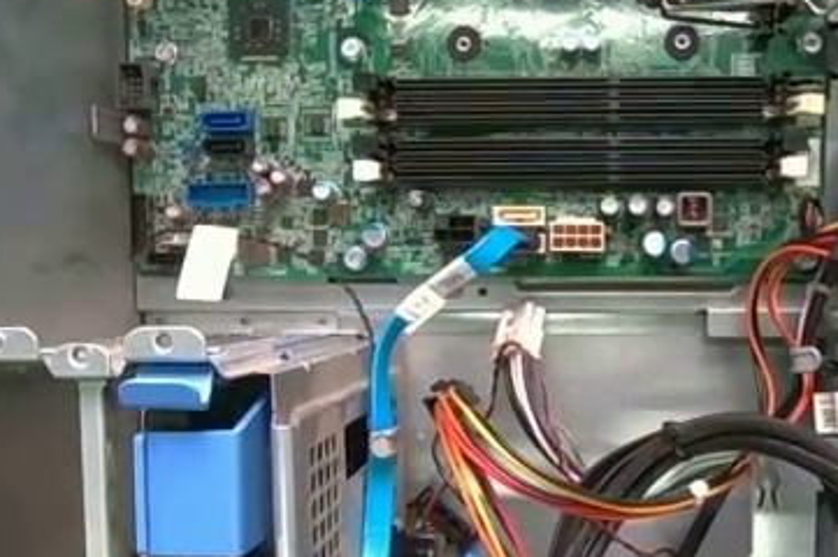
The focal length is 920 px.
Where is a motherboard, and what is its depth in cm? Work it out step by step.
Position in the image: (439, 10)
Endpoints: (128, 30), (825, 30)
Span in the image = 825 - 128 = 697 px
Real span ≈ 24.3 cm
Depth = focal length × real span / span in the image = 920 × 24.3 / 697 = 32.1 cm
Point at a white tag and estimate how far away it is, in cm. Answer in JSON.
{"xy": [212, 244], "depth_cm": 27.2}
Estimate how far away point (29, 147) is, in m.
0.27
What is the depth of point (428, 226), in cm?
32.3
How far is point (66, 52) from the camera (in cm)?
29.2
